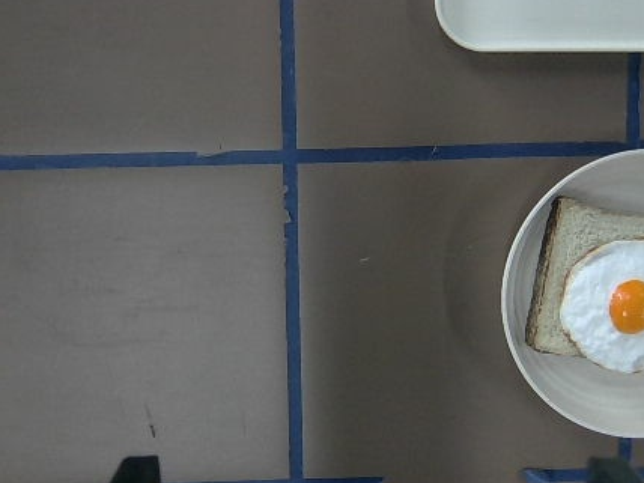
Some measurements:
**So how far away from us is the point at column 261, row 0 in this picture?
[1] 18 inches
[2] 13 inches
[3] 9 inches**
1

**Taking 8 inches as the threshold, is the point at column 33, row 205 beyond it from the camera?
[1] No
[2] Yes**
2

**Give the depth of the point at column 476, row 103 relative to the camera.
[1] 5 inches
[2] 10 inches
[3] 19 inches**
3

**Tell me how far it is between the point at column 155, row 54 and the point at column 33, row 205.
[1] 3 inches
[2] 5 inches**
2

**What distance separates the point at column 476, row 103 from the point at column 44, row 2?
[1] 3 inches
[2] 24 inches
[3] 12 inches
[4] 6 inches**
3

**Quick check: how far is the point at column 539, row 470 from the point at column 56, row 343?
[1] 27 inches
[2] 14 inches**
2

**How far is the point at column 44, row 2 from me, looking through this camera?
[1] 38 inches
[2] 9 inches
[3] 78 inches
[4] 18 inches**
4

